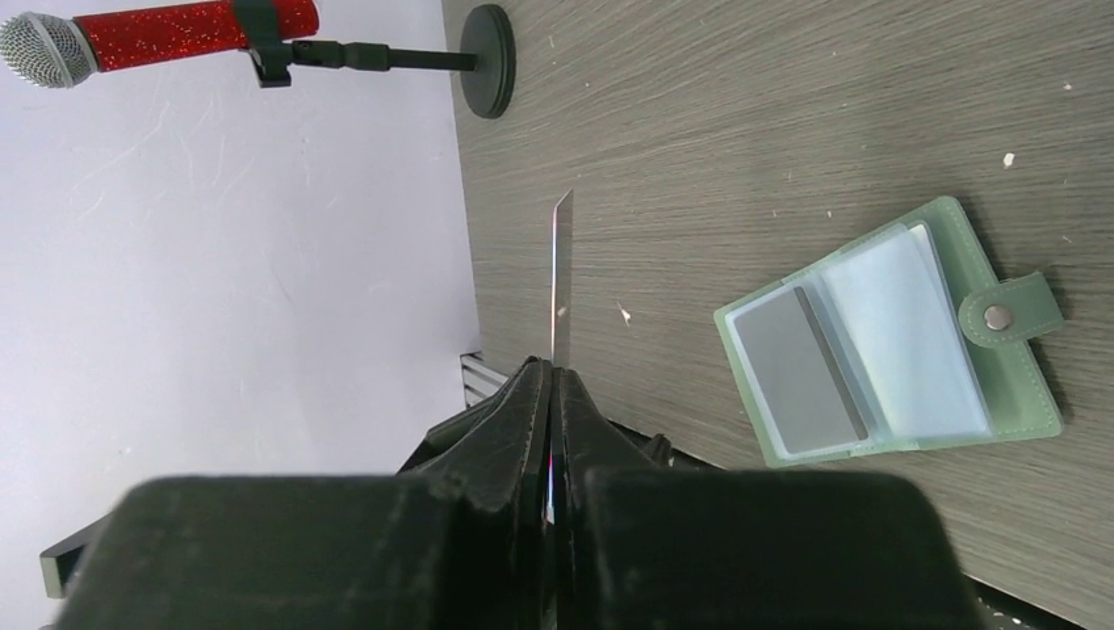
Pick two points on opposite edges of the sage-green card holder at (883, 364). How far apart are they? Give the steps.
Actual span ≈ 10.2 cm
Edges: (861, 238), (932, 448)
Span in the image = √((932 - 861)² + (448 - 238)²) = 222 px
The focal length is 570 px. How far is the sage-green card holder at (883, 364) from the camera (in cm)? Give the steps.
Distance from the camera = focal length · actual span / span in the image = 570 · 10.2 / 222 = 26.2 cm
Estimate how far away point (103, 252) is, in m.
0.585
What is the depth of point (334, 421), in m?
0.727
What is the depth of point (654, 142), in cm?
40.0
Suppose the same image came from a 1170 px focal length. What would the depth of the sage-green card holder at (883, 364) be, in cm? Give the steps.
Distance from the camera = focal length · actual span / span in the image = 1170 · 10.2 / 222 = 53.8 cm
